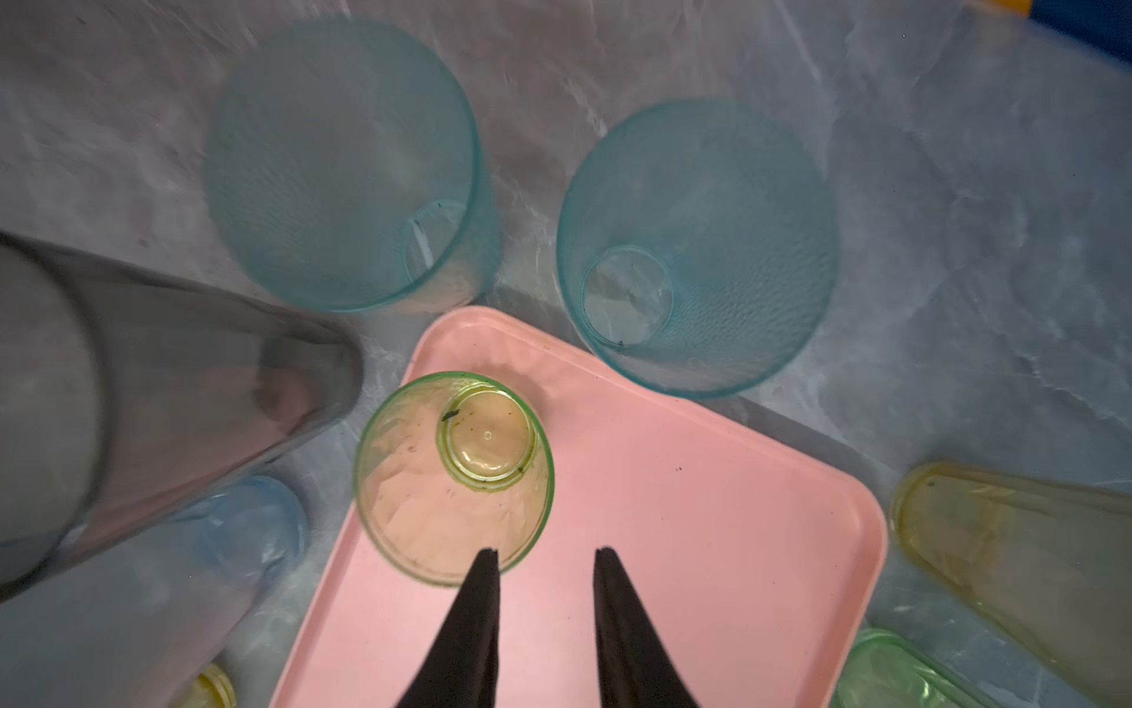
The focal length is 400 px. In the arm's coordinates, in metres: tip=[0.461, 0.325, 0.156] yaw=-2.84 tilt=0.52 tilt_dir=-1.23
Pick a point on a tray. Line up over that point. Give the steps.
Tray: at (749, 537)
Going straight down, the gripper lands at: (560, 456)
Error right in the image ≈ 0.105 m
Error up in the image ≈ -0.040 m
Image right, in the arm's axes = (cos(yaw), sin(yaw)) = (cos(-2.84), sin(-2.84)) = (-0.955, -0.297)
Image up, in the arm's axes = (-sin(yaw), cos(yaw)) = (0.297, -0.955)
Move = error right * image right + error up * image up = 0.105 * (-0.955, -0.297) + (-0.040) * (0.297, -0.955) = (-0.112, 0.007) m
New position = tip + move = (0.461, 0.325) + (-0.112, 0.007) = (0.349, 0.332) m
Length of the move = sqrt((-0.112)^2 + 0.007^2) = 0.112 m
Lined up before the move (within 0.02 m)? 0.112 >= 0.02, so no
